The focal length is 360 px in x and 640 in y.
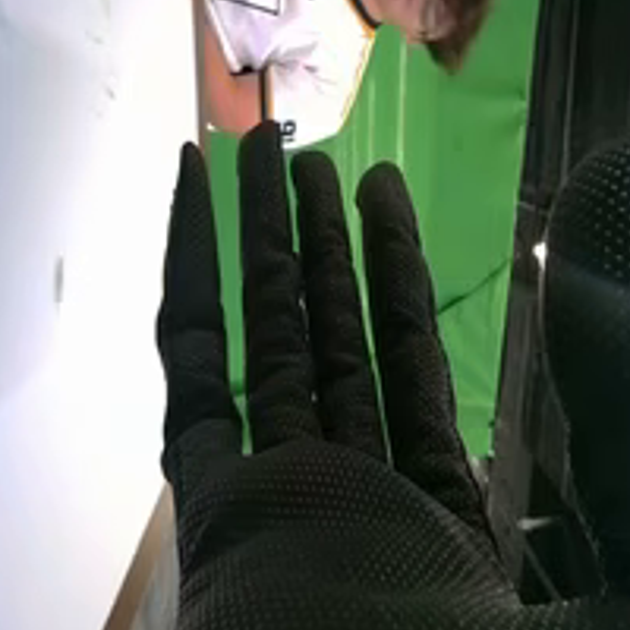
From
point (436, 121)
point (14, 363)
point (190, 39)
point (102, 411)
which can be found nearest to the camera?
point (14, 363)

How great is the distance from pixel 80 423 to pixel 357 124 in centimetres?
154.6

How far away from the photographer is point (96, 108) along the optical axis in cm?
24.4

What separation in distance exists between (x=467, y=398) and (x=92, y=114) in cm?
179.7

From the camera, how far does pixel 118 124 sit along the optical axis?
27.3cm

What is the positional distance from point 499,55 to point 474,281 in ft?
1.98

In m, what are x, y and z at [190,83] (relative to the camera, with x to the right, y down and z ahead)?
(-0.155, -0.162, 0.438)

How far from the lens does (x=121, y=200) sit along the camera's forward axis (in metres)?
0.28

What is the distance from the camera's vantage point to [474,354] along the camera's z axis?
1746 millimetres

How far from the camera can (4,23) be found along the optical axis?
0.558ft

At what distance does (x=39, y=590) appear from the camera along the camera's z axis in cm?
19.7

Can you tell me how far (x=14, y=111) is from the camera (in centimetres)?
17.6

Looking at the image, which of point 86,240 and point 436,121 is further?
point 436,121

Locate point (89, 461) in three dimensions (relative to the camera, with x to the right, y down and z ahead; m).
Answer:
(-0.153, 0.056, 0.241)

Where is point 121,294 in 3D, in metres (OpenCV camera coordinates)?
(-0.154, -0.009, 0.281)

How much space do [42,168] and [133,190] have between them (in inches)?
4.10

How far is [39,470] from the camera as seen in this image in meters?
0.20

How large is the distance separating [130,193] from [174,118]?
0.12m

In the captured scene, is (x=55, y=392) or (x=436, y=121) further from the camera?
(x=436, y=121)

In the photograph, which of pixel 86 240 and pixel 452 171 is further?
pixel 452 171

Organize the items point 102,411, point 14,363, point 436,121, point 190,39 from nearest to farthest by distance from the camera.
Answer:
1. point 14,363
2. point 102,411
3. point 190,39
4. point 436,121

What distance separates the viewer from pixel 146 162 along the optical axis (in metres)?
0.32

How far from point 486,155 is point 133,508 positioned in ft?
5.74
